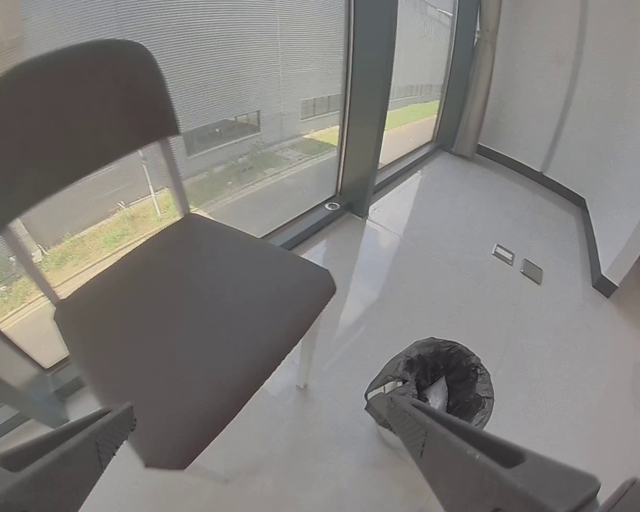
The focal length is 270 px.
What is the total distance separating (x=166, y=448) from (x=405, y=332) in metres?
0.821

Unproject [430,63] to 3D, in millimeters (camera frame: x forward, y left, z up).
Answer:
(1652, -827, 1311)

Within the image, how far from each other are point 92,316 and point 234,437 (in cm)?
48.2

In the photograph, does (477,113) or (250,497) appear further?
(477,113)

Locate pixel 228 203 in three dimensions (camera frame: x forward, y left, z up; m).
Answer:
(0.863, 0.299, 0.181)

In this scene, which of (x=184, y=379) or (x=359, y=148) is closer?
(x=184, y=379)

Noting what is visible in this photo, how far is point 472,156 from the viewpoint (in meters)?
2.275

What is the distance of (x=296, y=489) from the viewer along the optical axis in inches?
20.30

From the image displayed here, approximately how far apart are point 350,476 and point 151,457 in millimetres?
546

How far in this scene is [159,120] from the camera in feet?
1.331

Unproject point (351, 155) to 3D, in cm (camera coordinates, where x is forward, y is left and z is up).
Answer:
(121.9, -15.3, 45.2)

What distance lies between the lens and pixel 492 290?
1.101m

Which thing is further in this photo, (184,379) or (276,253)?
(276,253)

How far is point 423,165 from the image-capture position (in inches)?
78.43

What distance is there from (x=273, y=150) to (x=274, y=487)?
3.329 feet

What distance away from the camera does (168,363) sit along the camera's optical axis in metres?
0.287

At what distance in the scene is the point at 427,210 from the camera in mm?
1497

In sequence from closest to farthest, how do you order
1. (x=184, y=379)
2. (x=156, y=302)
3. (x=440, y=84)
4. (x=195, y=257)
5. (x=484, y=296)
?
(x=184, y=379) < (x=156, y=302) < (x=195, y=257) < (x=484, y=296) < (x=440, y=84)

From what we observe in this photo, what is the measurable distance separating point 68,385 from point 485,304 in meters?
1.489

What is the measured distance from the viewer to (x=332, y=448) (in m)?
0.603

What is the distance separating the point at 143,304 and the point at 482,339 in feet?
3.445

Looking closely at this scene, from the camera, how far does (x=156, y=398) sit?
251 mm

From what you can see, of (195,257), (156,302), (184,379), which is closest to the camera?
(184,379)
